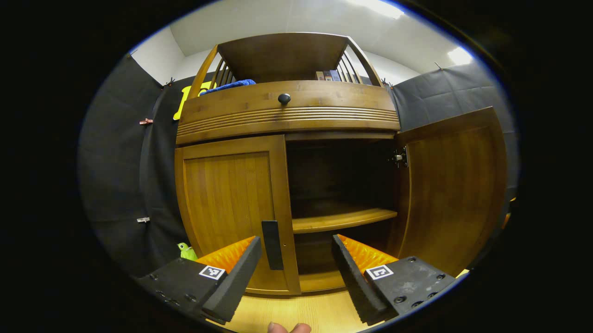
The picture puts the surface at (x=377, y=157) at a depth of 40.2cm.
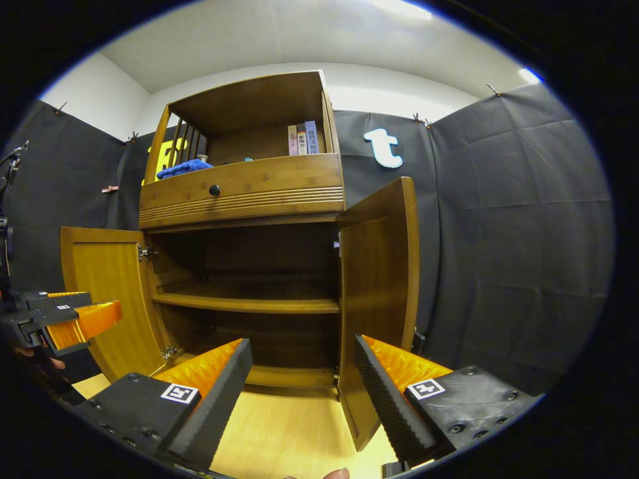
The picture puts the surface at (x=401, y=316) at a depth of 17.3cm.
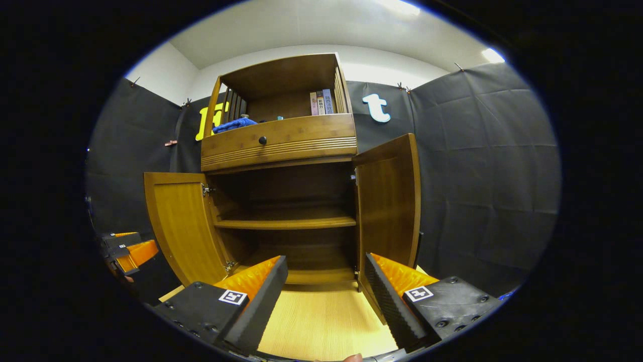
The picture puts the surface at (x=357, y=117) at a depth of 100.9cm.
